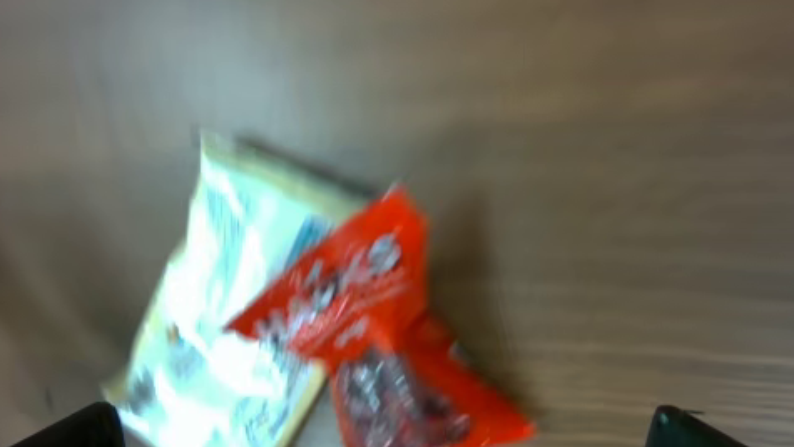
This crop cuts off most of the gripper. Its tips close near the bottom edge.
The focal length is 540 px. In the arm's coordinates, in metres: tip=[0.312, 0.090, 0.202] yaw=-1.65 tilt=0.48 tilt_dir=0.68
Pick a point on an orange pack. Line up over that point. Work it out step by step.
Orange pack: pixel (343, 308)
Going straight down, the gripper lands at: (517, 265)
Offset right in the image ≈ -0.076 m
Offset up in the image ≈ -0.018 m
Image right, in the arm's axes = (cos(yaw), sin(yaw)) = (cos(-1.65), sin(-1.65)) = (-0.079, -0.997)
Image up, in the arm's axes = (-sin(yaw), cos(yaw)) = (0.997, -0.079)
Move = offset right × image right + offset up × image up = -0.076 × (-0.079, -0.997) + (-0.018) × (0.997, -0.079) = (-0.012, 0.077) m
New position = tip + move = (0.312, 0.090) + (-0.012, 0.077) = (0.300, 0.167) m
Length of the move = √((-0.012)² + 0.077²) = 0.078 m
Lined up already (within 0.02 m)? 0.078 ≥ 0.02, so no
